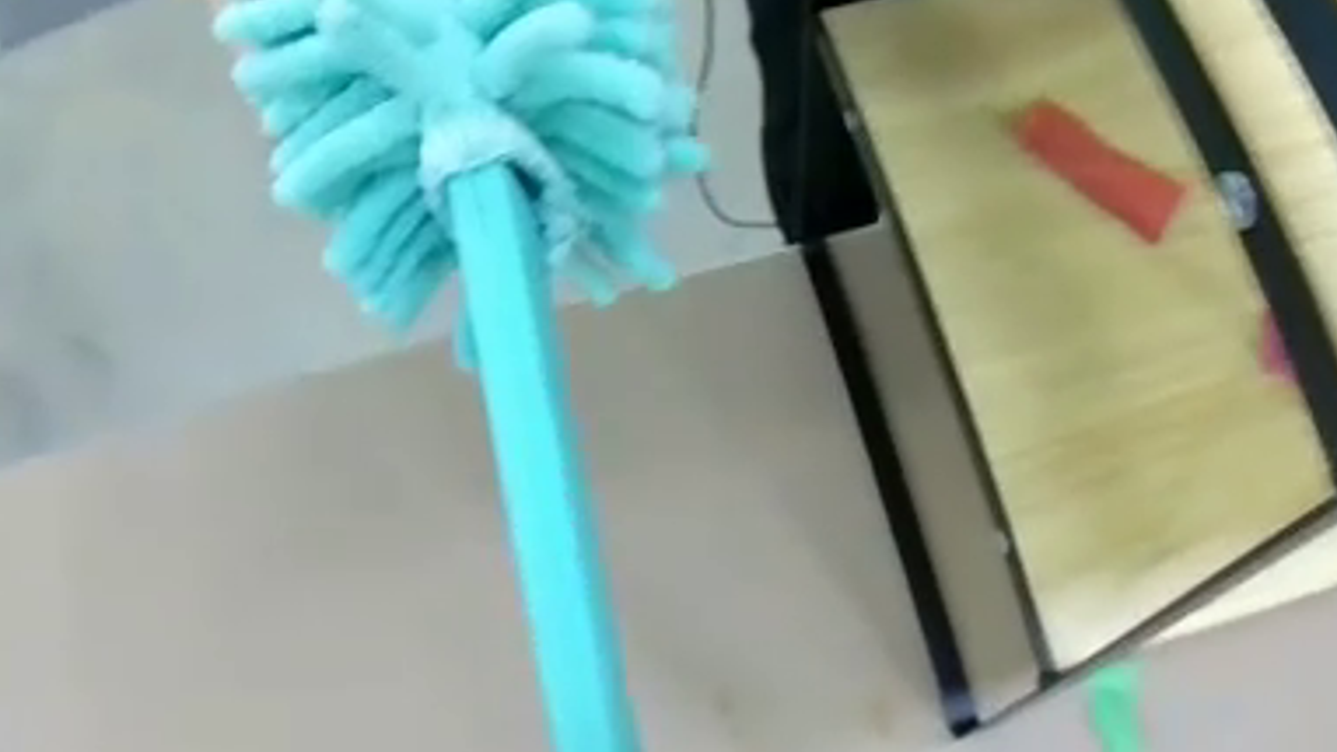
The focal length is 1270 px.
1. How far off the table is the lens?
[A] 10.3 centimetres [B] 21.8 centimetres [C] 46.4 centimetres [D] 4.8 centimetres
C
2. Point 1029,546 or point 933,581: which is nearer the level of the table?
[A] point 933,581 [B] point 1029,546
A
